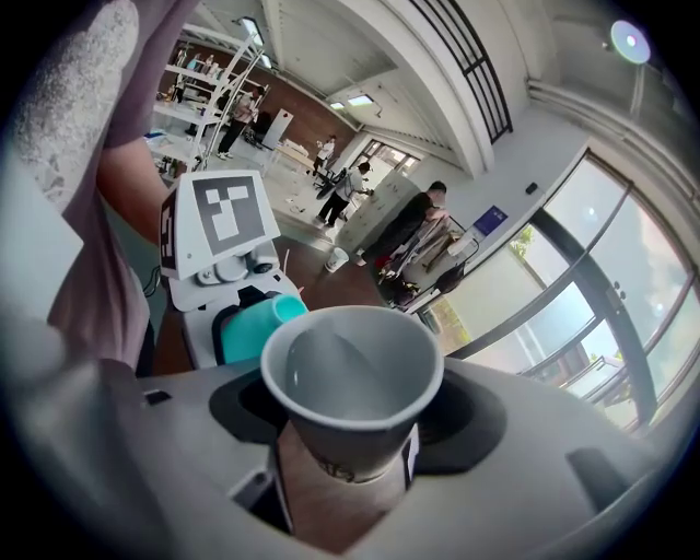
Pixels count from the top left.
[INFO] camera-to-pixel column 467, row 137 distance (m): 1.56
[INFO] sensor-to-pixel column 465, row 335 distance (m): 2.04
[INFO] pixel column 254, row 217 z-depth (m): 0.12
